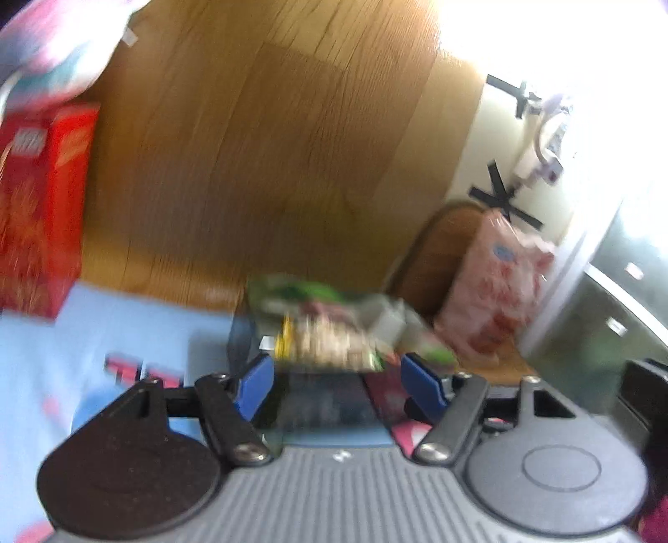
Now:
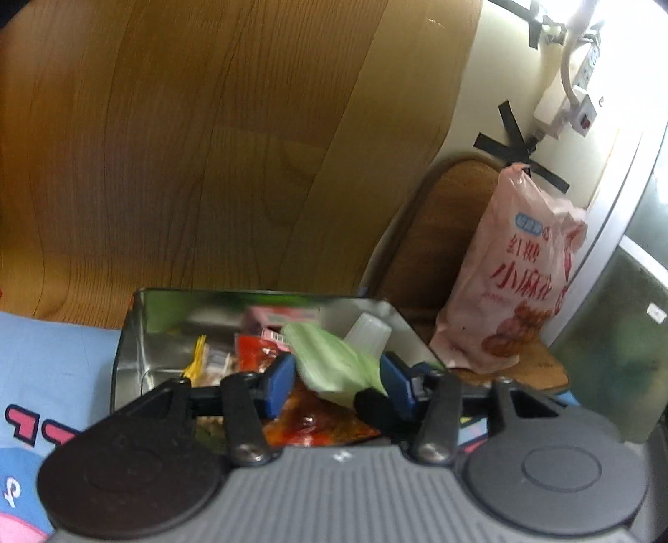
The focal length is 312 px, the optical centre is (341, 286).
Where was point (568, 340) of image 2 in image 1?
[541, 350]
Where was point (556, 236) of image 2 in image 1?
[525, 262]
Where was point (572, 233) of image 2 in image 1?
[540, 261]
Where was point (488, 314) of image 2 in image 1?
[474, 319]
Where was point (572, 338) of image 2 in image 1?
[544, 348]
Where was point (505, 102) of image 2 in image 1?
[493, 162]
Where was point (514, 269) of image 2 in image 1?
[492, 285]
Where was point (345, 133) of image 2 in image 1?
[384, 188]
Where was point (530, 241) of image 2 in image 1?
[504, 265]
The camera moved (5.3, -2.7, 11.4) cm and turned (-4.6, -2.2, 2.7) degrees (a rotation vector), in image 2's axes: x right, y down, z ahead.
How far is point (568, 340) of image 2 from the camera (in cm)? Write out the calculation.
In image 1: (541, 350)
Lens distortion: too large to triangulate
Depth ≈ 46.3 cm
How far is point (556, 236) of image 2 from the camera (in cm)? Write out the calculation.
In image 1: (525, 262)
Lens distortion: too large to triangulate
Depth ≈ 27.7 cm
